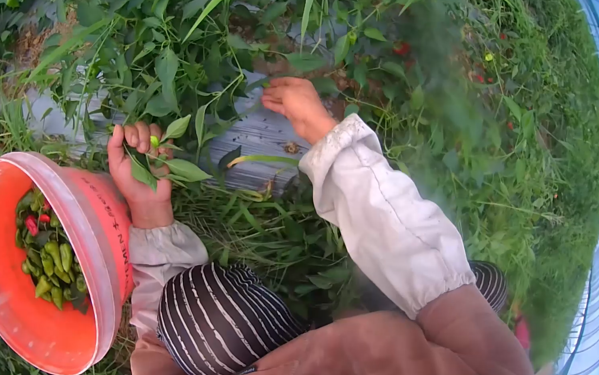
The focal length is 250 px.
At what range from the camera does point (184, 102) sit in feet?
1.085

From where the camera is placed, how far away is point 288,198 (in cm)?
52.1

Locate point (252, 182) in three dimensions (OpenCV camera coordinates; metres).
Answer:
(-0.099, -0.011, 0.519)

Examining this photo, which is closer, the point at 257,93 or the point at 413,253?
the point at 413,253

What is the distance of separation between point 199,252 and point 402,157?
1.227 feet

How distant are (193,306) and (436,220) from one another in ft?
0.928

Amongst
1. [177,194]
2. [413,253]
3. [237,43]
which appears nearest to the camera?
[413,253]

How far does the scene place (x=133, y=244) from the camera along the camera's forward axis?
0.282 meters

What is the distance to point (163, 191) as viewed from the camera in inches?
11.79

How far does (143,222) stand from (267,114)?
319 millimetres

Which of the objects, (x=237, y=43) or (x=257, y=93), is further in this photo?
(x=257, y=93)

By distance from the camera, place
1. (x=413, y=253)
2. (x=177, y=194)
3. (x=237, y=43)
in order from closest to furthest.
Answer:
(x=413, y=253) → (x=237, y=43) → (x=177, y=194)

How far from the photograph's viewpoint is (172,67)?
21.4 centimetres

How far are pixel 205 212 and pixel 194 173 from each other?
0.201m

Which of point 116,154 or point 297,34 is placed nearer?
point 116,154

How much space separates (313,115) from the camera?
0.344 meters

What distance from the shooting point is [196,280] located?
203mm

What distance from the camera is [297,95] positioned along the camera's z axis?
347 mm

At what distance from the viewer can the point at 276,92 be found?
0.385m

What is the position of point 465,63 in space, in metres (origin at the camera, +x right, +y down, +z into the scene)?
(0.555, -0.407, 0.597)

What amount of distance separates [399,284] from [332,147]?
0.183m

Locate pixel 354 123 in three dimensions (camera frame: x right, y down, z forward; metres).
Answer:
(0.072, -0.083, 0.308)

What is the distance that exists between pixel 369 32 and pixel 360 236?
29.1cm
